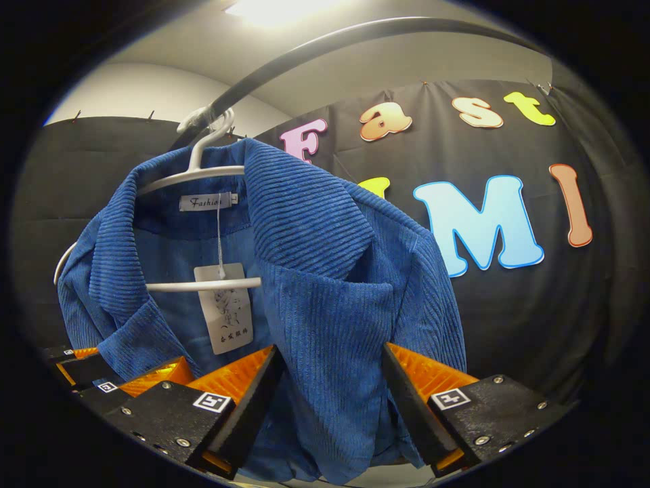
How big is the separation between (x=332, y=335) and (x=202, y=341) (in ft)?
0.400

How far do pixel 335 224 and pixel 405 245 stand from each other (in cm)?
5.7

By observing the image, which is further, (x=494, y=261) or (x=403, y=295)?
(x=494, y=261)

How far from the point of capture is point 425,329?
0.416 ft

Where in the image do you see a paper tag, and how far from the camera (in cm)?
[223, 308], 16.1 cm

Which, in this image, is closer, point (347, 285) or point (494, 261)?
point (347, 285)

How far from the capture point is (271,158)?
12.8 cm

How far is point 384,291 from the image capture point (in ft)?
0.412

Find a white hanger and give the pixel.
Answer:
[193, 173]

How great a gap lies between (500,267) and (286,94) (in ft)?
8.092

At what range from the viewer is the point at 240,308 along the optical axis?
17.5 cm

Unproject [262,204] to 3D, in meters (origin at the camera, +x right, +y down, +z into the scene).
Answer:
(-0.035, -0.025, 0.117)

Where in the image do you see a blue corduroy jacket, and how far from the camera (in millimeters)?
(329, 271), 117 millimeters

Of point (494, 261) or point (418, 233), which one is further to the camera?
point (494, 261)

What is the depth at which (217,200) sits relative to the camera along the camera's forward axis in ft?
0.552

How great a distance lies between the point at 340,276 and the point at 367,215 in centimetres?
5.4

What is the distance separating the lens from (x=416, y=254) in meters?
0.142

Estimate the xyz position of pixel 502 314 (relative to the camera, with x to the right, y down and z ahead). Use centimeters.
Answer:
(46.8, 20.9, 39.8)

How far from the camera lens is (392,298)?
5.16 inches

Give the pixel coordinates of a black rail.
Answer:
(329, 41)

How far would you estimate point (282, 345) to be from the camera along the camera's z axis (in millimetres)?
106
